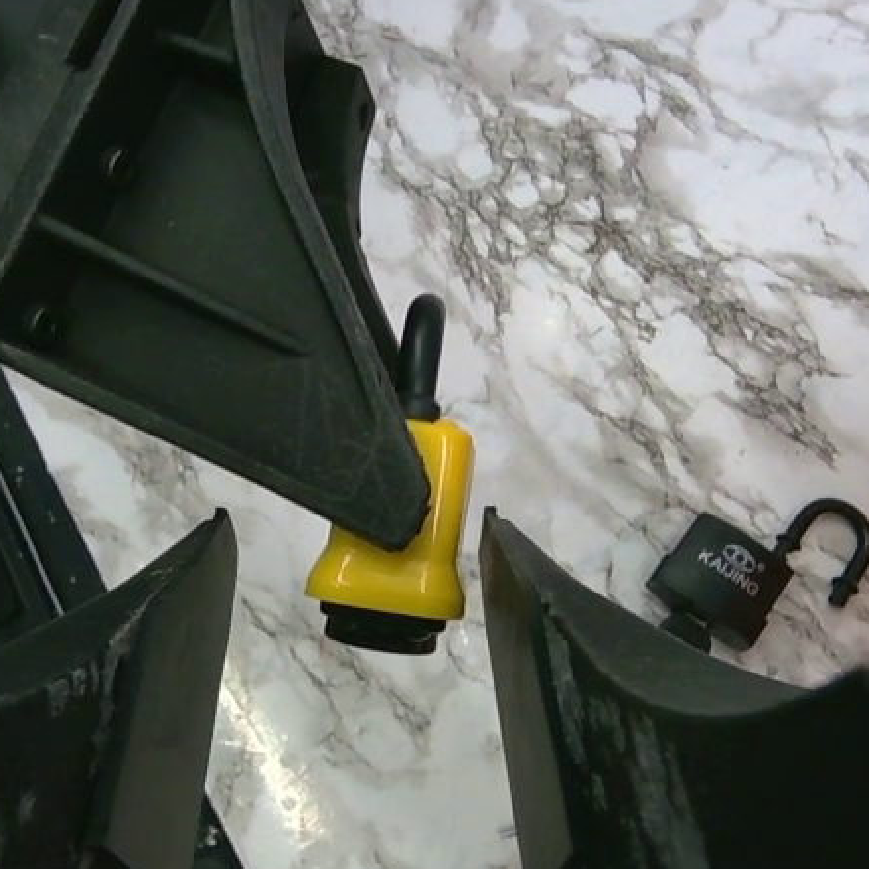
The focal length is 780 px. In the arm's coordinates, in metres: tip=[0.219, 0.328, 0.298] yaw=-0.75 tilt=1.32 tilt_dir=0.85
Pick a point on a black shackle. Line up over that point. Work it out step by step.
Black shackle: pixel (828, 504)
Where the gripper would land: (356, 541)
Error right in the picture ≈ 0.199 m
Error up in the picture ≈ 0.093 m
Picture right, in the arm's axes = (cos(yaw), sin(yaw)) = (cos(-0.75), sin(-0.75)) = (0.732, -0.682)
Picture up, in the arm's axes = (-sin(yaw), cos(yaw)) = (0.682, 0.732)
Move = error right × picture right + error up × picture up = 0.199 × (0.732, -0.682) + 0.093 × (0.682, 0.732) = (0.209, -0.068) m
New position = tip + move = (0.219, 0.328) + (0.209, -0.068) = (0.428, 0.260) m
Distance to move = √(0.209² + (-0.068)²) = 0.220 m
Already lined up (within 0.02 m)? 0.220 ≥ 0.02, so no
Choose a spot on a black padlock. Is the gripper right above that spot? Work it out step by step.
Black padlock: pixel (723, 581)
Where the gripper would land: (356, 541)
Error right in the picture ≈ 0.134 m
Error up in the picture ≈ 0.051 m, after correcting for the viewing angle (in raw pixels, the point is below the landing spot)
Picture right, in the arm's axes = (cos(yaw), sin(yaw)) = (cos(-0.75), sin(-0.75)) = (0.732, -0.682)
Picture up, in the arm's axes = (-sin(yaw), cos(yaw)) = (0.682, 0.732)
Move = error right × picture right + error up × picture up = 0.134 × (0.732, -0.682) + 0.051 × (0.682, 0.732) = (0.133, -0.054) m
New position = tip + move = (0.219, 0.328) + (0.133, -0.054) = (0.352, 0.274) m
Distance to move = √(0.133² + (-0.054)²) = 0.144 m
Lined up (within 0.02 m)? 0.144 ≥ 0.02, so no
